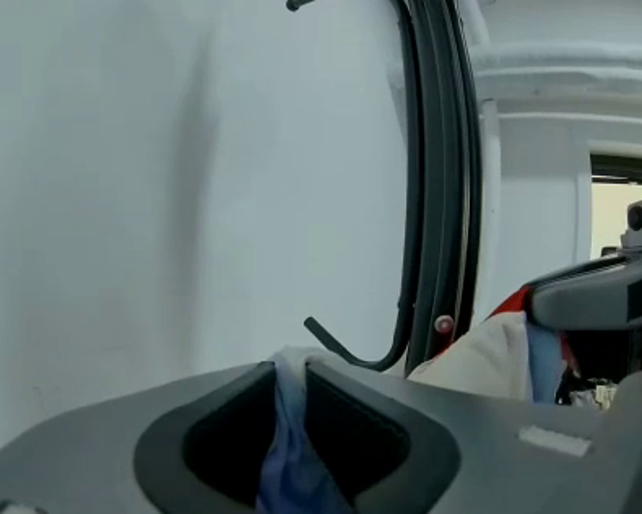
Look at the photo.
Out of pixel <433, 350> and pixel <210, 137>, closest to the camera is pixel <433, 350>.
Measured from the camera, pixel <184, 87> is 12.9in away.
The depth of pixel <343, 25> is 28.2in.
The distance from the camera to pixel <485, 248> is 47.6in.
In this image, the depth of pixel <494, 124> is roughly 43.4in.
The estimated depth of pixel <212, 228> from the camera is 16.8in.
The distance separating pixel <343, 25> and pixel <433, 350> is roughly 42.6in.
